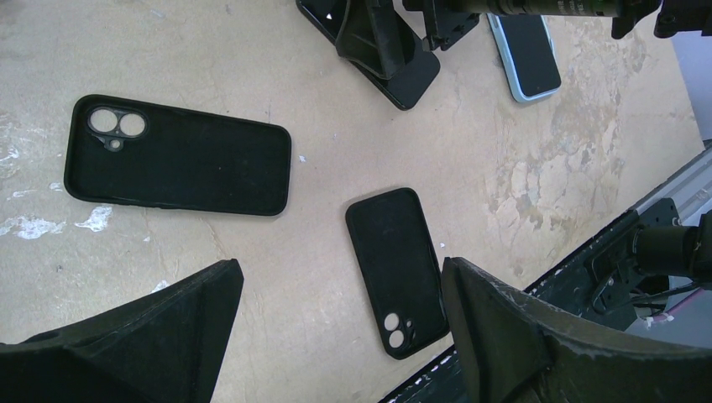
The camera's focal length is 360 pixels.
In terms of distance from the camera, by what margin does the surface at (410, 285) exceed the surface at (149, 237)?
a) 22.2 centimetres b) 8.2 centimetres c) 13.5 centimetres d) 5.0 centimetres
b) 8.2 centimetres
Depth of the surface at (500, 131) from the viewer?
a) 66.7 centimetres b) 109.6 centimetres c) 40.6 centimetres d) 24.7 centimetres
c) 40.6 centimetres
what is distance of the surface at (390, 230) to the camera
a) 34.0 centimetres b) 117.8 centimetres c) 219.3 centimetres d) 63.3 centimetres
a) 34.0 centimetres
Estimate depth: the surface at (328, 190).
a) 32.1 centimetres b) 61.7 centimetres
a) 32.1 centimetres
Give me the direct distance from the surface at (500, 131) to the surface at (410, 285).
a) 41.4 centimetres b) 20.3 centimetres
b) 20.3 centimetres
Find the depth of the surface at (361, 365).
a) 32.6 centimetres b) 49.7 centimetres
a) 32.6 centimetres
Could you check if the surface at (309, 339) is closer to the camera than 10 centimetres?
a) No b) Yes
a) No
